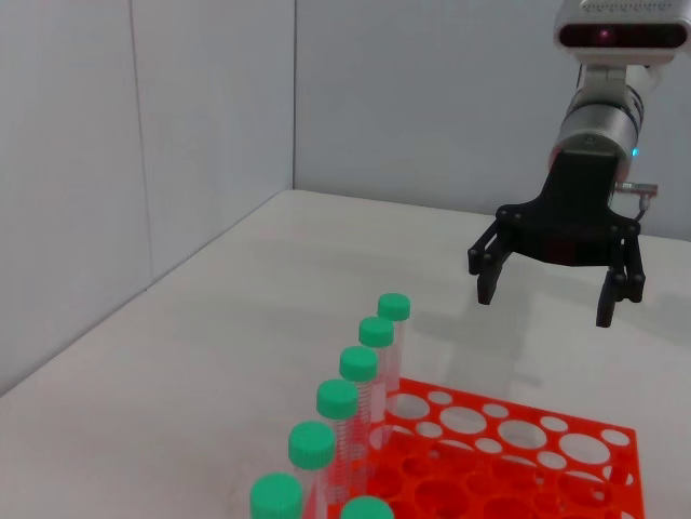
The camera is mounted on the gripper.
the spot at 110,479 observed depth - 427 millimeters
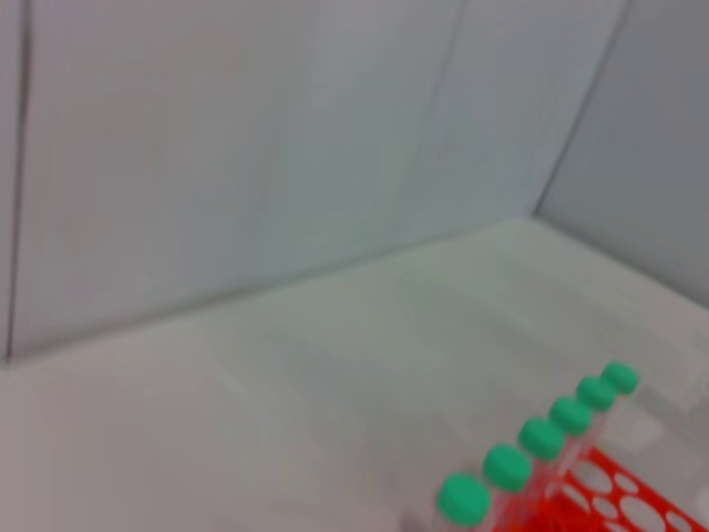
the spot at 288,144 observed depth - 514 millimeters
